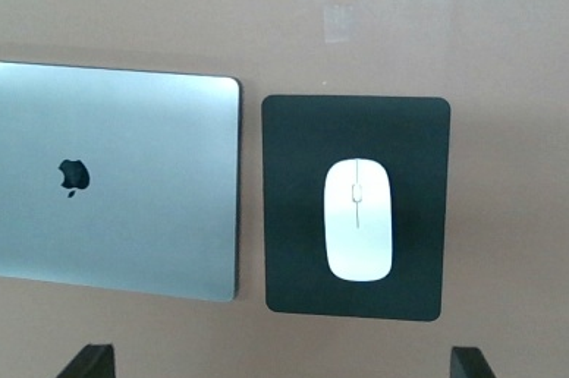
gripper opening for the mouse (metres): 0.058
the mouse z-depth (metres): 0.502
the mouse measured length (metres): 0.111
